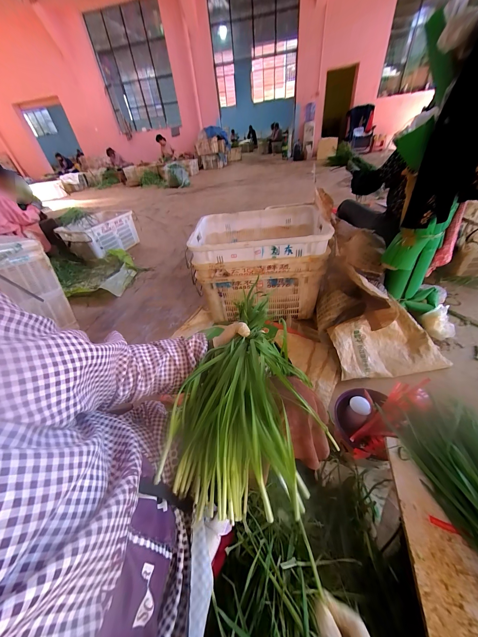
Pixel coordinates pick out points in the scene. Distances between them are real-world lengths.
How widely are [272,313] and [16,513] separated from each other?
1.232 m

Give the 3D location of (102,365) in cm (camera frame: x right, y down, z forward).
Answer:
(-17.1, 5.9, 28.2)

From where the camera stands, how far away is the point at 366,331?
42.70 inches

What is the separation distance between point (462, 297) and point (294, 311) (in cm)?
107.1

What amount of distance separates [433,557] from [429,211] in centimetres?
107.7

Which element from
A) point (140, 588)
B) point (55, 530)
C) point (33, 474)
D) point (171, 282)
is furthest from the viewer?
point (171, 282)

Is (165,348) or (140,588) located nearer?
(140,588)

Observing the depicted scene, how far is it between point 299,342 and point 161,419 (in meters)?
0.916

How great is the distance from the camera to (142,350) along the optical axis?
437 mm

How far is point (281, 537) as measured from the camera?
0.501 metres

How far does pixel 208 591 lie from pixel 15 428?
37.4 cm

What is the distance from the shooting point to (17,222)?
2.022 meters

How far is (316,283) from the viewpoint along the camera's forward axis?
3.838 ft

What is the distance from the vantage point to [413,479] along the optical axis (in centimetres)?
46.8

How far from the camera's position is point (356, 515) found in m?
0.618

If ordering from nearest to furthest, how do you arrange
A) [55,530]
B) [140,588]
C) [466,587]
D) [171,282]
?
[55,530] < [140,588] < [466,587] < [171,282]

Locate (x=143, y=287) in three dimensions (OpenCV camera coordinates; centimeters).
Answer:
(-80.4, -26.4, 190.1)

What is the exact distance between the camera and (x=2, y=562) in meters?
0.127

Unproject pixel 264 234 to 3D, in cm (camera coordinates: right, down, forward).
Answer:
(16.4, -53.4, 143.5)

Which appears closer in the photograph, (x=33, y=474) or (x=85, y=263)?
(x=33, y=474)

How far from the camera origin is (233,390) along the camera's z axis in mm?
390

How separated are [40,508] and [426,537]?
1.950 ft

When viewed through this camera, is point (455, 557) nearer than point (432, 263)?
Yes
